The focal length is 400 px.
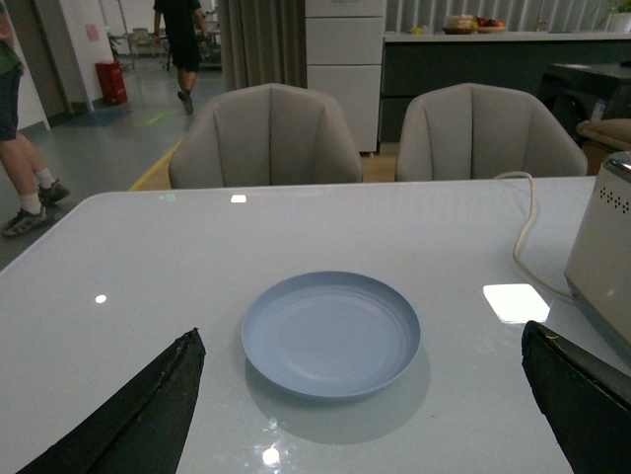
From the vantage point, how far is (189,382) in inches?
3.58

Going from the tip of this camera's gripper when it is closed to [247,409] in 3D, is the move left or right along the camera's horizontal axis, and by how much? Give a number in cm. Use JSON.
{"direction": "left", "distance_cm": 7.3}

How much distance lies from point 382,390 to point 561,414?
0.307 meters

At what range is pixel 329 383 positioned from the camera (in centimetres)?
39.2

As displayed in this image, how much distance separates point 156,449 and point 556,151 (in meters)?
1.103

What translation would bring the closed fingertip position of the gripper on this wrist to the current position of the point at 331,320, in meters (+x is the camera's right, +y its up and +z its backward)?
(0.010, -0.073, -0.372)

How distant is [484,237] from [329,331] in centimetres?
34.1

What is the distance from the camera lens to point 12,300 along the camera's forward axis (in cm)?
53.1

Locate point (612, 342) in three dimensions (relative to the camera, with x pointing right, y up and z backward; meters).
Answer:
(0.331, -0.111, -0.435)

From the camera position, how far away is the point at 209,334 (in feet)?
1.507

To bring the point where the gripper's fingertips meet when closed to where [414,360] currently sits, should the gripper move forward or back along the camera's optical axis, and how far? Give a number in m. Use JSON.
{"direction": "forward", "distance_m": 0.281}

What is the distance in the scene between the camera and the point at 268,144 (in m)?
1.012

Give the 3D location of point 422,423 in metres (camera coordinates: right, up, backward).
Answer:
(0.097, -0.164, -0.355)

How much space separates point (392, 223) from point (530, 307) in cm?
27.3

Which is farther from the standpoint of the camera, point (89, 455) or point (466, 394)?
point (466, 394)

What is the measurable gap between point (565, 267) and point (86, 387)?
627 mm

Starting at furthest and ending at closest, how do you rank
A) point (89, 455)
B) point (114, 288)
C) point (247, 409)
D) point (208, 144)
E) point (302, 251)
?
1. point (208, 144)
2. point (302, 251)
3. point (114, 288)
4. point (247, 409)
5. point (89, 455)

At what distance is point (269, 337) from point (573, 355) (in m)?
0.390

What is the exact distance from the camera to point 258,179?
3.377ft

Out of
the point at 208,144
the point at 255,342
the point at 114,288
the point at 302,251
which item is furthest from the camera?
the point at 208,144

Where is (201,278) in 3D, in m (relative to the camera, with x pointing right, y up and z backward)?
(-0.163, -0.052, -0.561)

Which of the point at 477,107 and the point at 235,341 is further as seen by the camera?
the point at 477,107

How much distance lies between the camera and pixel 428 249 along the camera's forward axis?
61.7 centimetres

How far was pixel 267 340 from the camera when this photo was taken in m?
0.445

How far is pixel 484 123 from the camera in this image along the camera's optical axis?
1008 millimetres

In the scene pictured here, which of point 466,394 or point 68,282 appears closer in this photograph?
point 466,394

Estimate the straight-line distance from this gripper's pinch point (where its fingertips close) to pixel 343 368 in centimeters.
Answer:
32.6
